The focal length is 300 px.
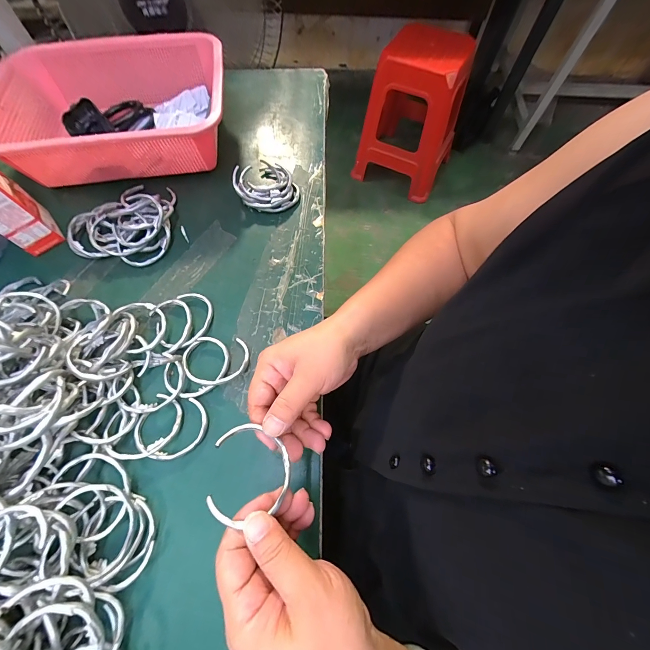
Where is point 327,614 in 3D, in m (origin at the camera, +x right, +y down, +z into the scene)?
(0.002, 0.151, 0.155)

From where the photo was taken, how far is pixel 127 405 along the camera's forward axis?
287 mm

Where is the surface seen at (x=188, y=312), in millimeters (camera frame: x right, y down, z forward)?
(-152, -14, 330)

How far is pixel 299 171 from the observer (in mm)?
431

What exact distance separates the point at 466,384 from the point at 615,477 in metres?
0.08

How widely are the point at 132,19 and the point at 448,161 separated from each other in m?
1.38

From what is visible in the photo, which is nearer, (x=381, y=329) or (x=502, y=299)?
(x=502, y=299)

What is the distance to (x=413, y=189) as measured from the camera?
1319mm

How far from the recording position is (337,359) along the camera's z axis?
240 millimetres

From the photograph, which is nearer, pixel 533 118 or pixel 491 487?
pixel 491 487

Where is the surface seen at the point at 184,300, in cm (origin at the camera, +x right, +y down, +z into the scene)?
(-16.1, -2.8, 33.9)

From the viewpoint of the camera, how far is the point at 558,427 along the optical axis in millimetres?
149

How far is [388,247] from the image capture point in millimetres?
1268

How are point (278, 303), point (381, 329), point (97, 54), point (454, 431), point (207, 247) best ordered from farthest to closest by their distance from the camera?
point (97, 54) > point (207, 247) > point (278, 303) > point (381, 329) > point (454, 431)

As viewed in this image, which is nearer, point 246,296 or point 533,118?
point 246,296

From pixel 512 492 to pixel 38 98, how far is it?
0.72 m

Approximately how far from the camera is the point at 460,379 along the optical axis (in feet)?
0.65

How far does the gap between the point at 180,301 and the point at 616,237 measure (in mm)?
365

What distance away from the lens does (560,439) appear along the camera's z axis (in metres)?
0.15

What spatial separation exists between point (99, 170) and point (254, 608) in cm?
50.4

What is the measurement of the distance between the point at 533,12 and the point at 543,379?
2.37 m

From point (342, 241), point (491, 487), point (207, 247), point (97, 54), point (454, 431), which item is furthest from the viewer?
point (342, 241)

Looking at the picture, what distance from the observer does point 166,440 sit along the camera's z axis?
27.4cm
